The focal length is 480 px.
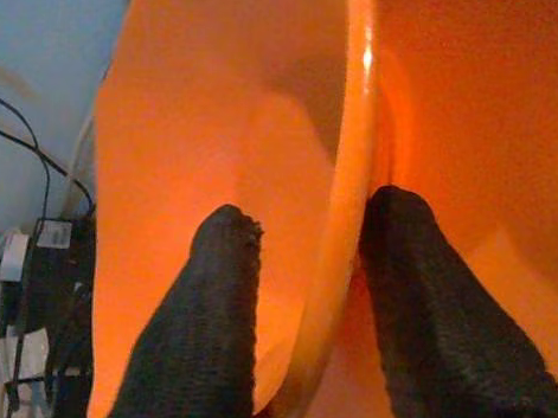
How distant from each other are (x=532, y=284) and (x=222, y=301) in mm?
67

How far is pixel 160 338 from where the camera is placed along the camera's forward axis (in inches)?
2.63

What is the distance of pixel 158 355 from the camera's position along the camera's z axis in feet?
0.210

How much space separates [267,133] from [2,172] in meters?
0.442

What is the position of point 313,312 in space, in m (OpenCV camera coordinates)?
(0.005, 0.014, 0.068)

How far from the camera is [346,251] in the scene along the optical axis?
6.7 centimetres

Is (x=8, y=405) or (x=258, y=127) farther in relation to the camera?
(x=8, y=405)

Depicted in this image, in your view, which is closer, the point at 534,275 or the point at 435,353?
the point at 435,353

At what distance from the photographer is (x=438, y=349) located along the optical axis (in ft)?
0.210

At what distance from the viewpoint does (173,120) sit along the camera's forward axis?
207mm

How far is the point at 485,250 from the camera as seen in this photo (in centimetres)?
11.0

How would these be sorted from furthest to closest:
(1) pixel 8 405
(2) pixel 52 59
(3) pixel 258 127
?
(1) pixel 8 405 → (2) pixel 52 59 → (3) pixel 258 127

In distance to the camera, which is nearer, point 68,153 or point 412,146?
point 412,146

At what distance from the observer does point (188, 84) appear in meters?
0.194

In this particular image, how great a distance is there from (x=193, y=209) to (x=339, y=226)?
0.150 m

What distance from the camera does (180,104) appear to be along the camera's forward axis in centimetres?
20.1

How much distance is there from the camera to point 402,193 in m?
0.092

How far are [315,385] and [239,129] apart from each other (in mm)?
128

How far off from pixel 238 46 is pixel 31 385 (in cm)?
51.2

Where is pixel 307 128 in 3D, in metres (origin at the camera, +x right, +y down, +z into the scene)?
(0.009, -0.025, 0.150)

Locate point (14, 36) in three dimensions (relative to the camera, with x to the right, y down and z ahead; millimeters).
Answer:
(-231, -151, 410)

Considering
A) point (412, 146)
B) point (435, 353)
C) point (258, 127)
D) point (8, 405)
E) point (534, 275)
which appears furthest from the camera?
point (8, 405)

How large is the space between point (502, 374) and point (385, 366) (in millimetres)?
25
